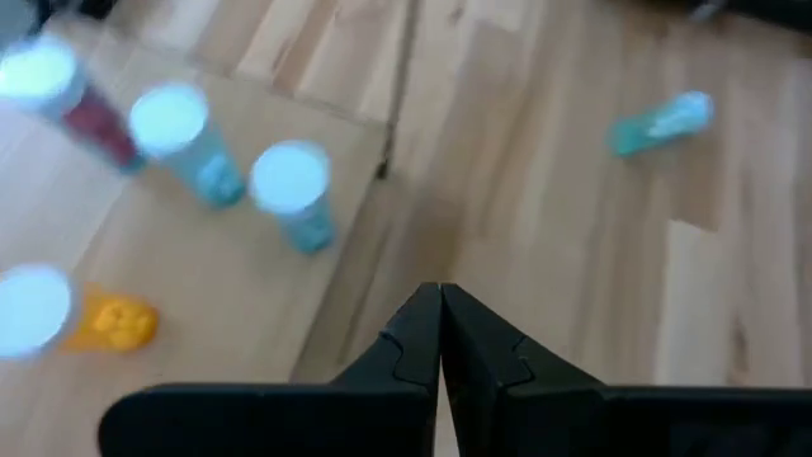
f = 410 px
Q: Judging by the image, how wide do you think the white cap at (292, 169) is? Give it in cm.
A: 3 cm
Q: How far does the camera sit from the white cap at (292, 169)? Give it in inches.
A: 6 in
